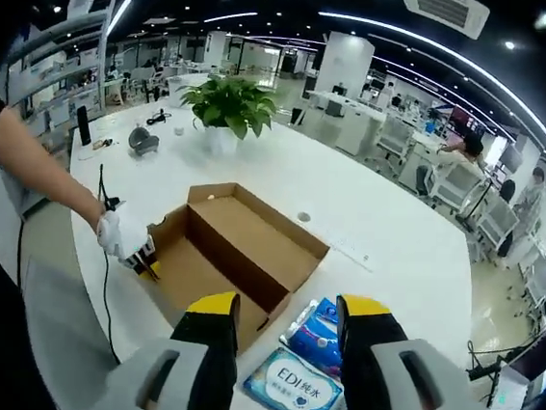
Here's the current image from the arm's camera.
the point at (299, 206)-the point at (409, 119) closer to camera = The point at (299, 206).
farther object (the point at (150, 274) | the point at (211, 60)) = The point at (211, 60).
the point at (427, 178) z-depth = 1.87 m.
